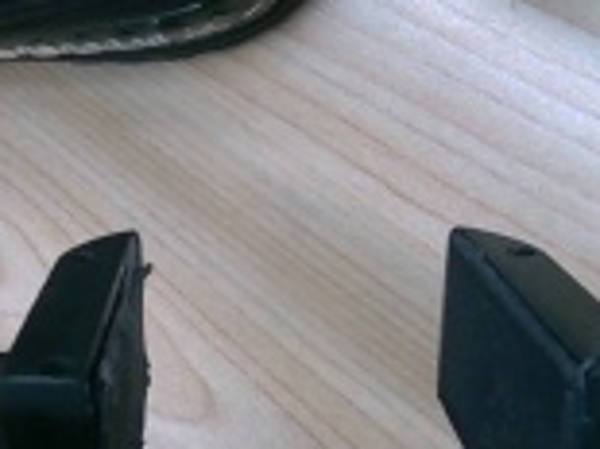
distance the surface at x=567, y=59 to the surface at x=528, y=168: 0.022 m.
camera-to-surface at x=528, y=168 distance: 0.166 m.
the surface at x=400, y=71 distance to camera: 0.168 m.
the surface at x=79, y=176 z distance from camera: 0.167 m.
